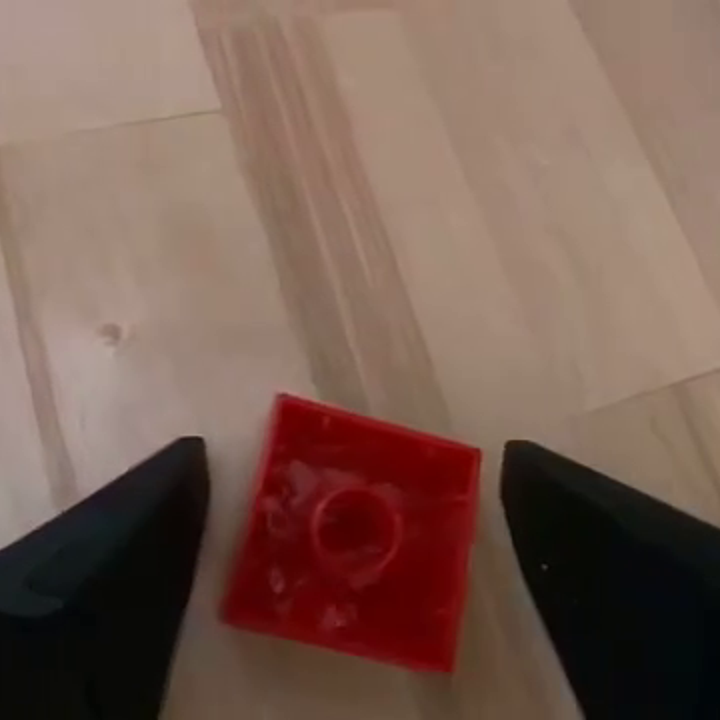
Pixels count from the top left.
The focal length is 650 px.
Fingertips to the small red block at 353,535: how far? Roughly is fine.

22 millimeters

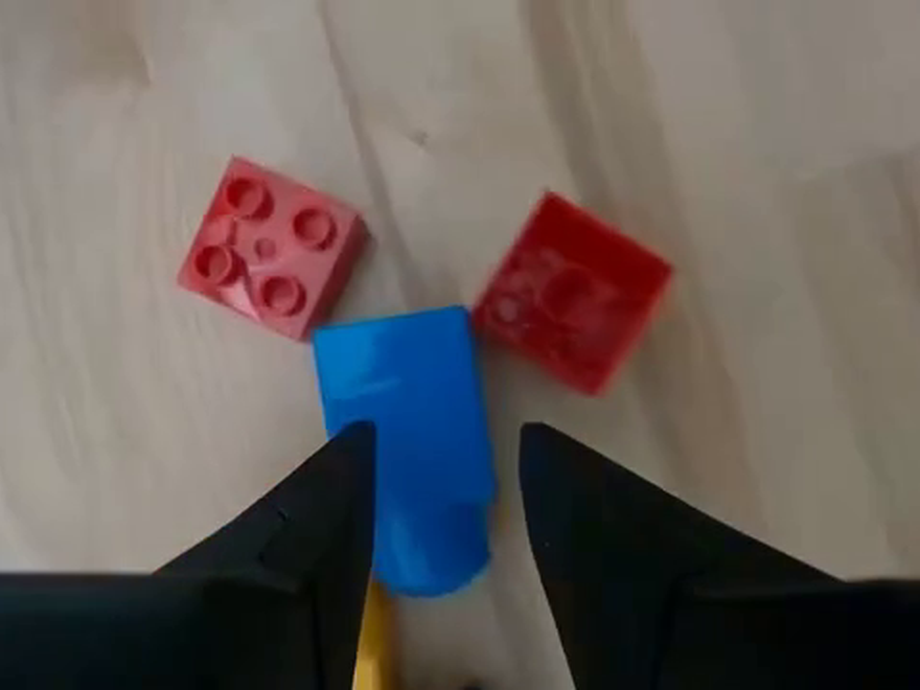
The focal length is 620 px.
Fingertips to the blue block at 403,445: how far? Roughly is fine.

17 millimeters

